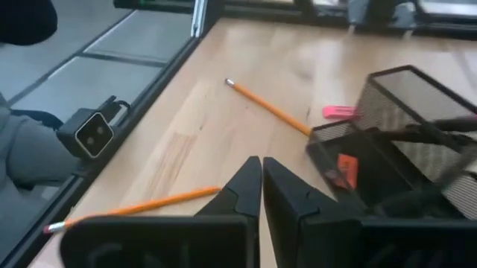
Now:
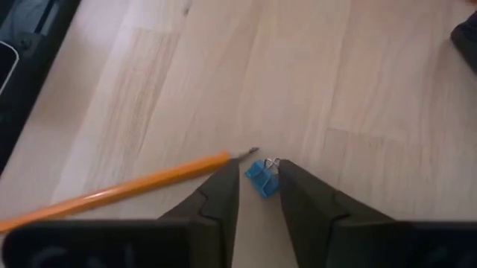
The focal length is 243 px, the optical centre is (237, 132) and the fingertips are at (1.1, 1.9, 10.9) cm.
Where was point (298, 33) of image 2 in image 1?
[250, 143]
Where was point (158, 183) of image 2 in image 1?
[183, 198]
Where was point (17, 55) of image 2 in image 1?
[112, 135]
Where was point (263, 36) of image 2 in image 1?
[235, 143]
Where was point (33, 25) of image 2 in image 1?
[118, 124]
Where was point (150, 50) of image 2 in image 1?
[181, 143]
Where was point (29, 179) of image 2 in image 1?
[104, 196]
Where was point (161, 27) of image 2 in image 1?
[187, 133]
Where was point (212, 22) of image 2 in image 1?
[213, 134]
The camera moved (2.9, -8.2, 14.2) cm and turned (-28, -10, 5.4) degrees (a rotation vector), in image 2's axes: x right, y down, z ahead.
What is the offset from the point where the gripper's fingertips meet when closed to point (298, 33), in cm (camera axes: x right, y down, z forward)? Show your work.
Same point in image 1: (250, 143)
Lens distortion: small
Corrected for the turn = (250, 143) rotated by (28, 10, -5.4) degrees = (293, 11)
Disparity in y = 11 - 33 = -22 px
Pixels from centre = 11 - 132 = -121 px
Depth = (focal length · move down - pixels from centre · move ahead) / disparity = (243 · (-8.2) - (-121) · 14.2) / (-22) = (-1992.6 - (-1718.2)) / (-22) = -274.4 / (-22) = 12.5 cm
Right of the camera = (x - centre x) · depth / focal length = (298 - 237) · 12.5 / 243 = 3.1 cm
Down from the camera = (y - centre y) · depth / focal length = (33 - 132) · 12.5 / 243 = -5.1 cm
Offset = (right, down, depth) - fingertips = (3.1, -5.1, 12.5) - (1.1, 1.9, 10.9) = (2.0, -7.0, 1.6) cm
Between the fingers? no
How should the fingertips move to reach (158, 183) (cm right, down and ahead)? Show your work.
Same point in image 1: (183, 198)
Lens distortion: small
Corrected for the turn = (183, 198) rotated by (28, 10, -5.4) degrees = (228, 79)
Disparity in y = 79 - 183 = -104 px
Pixels from centre = 79 - 132 = -53 px
Depth = (focal length · move down - pixels from centre · move ahead) / disparity = (243 · (-8.2) - (-53) · 14.2) / (-104) = (-1992.6 - (-752.6)) / (-104) = -1240 / (-104) = 11.9 cm
Right of the camera = (x - centre x) · depth / focal length = (158 - 237) · 11.9 / 243 = -3.9 cm
Down from the camera = (y - centre y) · depth / focal length = (183 - 132) · 11.9 / 243 = 2.5 cm
Offset = (right, down, depth) - fingertips = (-3.9, 2.5, 11.9) - (1.1, 1.9, 10.9) = (-5.0, 0.6, 1.0) cm
Between the fingers? maybe
